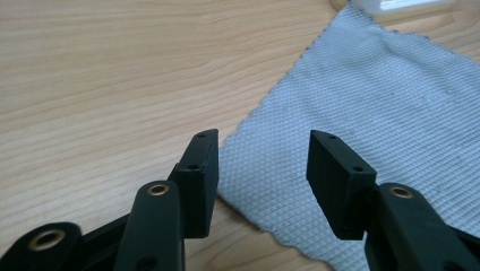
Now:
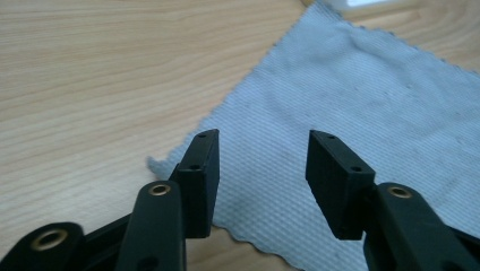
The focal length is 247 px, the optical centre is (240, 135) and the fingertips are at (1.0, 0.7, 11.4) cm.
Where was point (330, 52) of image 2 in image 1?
[364, 56]
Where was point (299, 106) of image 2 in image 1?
[336, 111]
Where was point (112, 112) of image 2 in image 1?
[152, 113]
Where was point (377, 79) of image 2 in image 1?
[414, 84]
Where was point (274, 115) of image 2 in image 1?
[312, 119]
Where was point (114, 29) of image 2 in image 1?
[150, 32]
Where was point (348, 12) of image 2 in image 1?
[380, 16]
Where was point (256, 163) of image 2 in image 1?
[296, 167]
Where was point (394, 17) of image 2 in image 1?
[427, 21]
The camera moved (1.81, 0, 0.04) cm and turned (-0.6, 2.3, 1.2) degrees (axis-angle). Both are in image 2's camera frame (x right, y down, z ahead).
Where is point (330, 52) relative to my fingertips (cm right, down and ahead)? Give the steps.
Match in image 1: (364, 56)
Lens distortion: small
Corrected for the turn = (364, 56) rotated by (0.6, -2.3, -1.2) degrees = (351, 52)
Parallax in x = 351 - 330 = 21 px
Pixels from centre = 351 - 240 = 111 px
Depth = (focal length * move right - pixels from centre * move ahead) / parallax = (247 * 1.81 - 111 * 0.04) / 21 = (447.07 - 4.44) / 21 = 442.63 / 21 = 21.1 cm
Right of the camera ~ 7.8 cm
Down from the camera ~ -7.2 cm
Offset = (right, down, depth) - fingertips = (7.8, -7.2, 21.1) - (1.0, 0.7, 11.4) = (6.8, -7.9, 9.7) cm
Would closing now pinch that exact spot? no
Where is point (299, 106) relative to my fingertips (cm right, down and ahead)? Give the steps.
Match in image 1: (336, 111)
Lens distortion: small
Corrected for the turn = (336, 111) rotated by (0.6, -2.3, -1.2) degrees = (324, 107)
Parallax in x = 324 - 299 = 25 px
Pixels from centre = 324 - 240 = 84 px
Depth = (focal length * move right - pixels from centre * move ahead) / parallax = (247 * 1.81 - 84 * 0.04) / 25 = (447.07 - 3.36) / 25 = 443.71 / 25 = 17.7 cm
Right of the camera = (x - centre x) * depth / focal length = (299 - 240) * 17.7 / 247 = 4.2 cm
Down from the camera = (y - centre y) * depth / focal length = (106 - 135) * 17.7 / 247 = -2.1 cm
Offset = (right, down, depth) - fingertips = (4.2, -2.1, 17.7) - (1.0, 0.7, 11.4) = (3.2, -2.8, 6.3) cm
Would closing now pinch that exact spot? no
